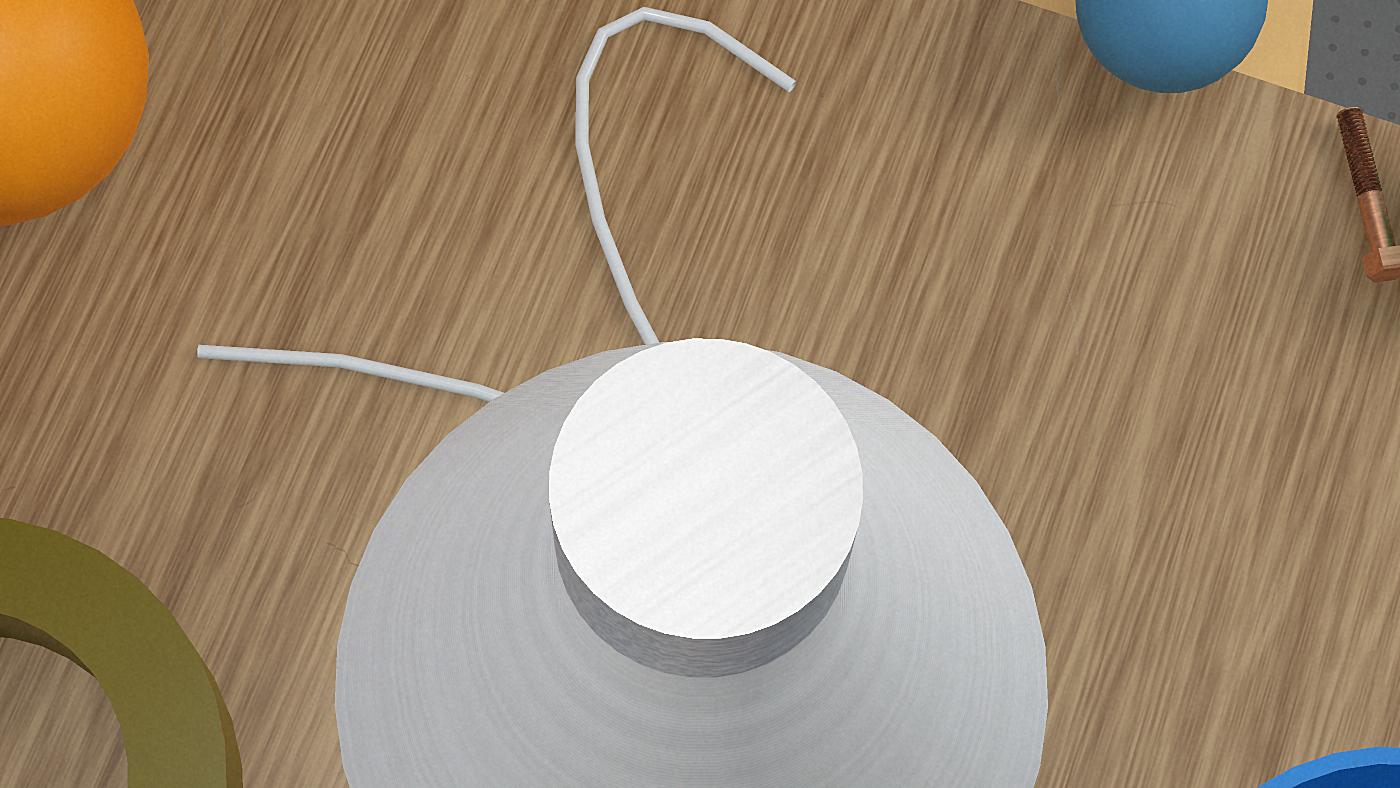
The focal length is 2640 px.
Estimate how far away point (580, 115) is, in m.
0.603
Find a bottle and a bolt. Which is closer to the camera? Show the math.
Bottle: pixel (691, 593), depth ≈ 24.8 cm
Bolt: pixel (1369, 198), depth ≈ 59.5 cm
Comparison: 24.8 < 59.5
Answer: bottle
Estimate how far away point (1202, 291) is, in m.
0.595
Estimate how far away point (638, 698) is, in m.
0.271
